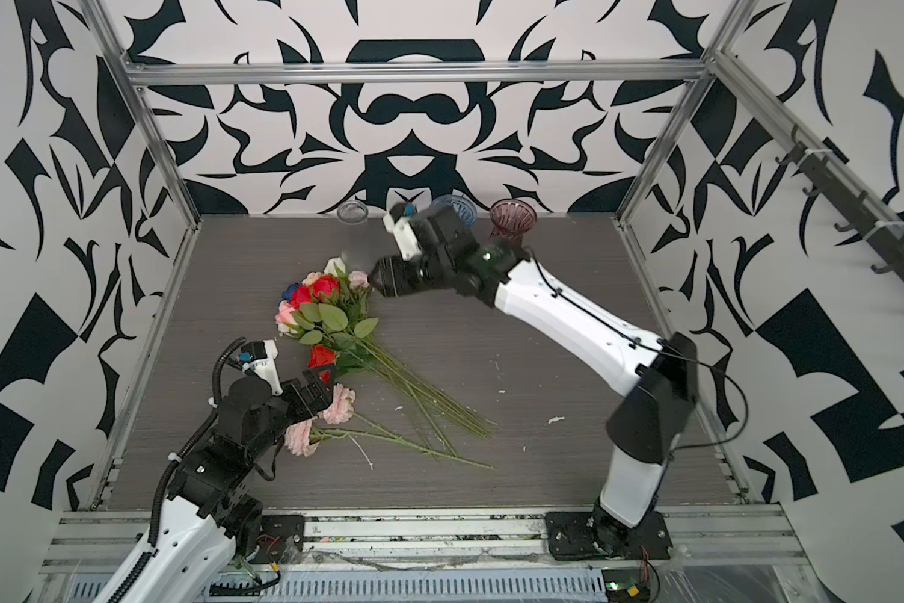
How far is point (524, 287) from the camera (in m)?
0.548
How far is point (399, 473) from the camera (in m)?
0.833
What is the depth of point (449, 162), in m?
1.166
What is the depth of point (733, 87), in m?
0.864
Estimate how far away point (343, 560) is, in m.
0.736
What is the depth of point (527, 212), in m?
0.975
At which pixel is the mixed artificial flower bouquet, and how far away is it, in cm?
(373, 394), 91.8 cm
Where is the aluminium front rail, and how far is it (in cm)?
(76, 543), 77.0 cm
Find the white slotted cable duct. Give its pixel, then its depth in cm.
(556, 583), 71.8 cm
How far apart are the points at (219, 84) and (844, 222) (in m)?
1.125
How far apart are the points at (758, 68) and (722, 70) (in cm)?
5.7
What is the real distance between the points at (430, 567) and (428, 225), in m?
0.549
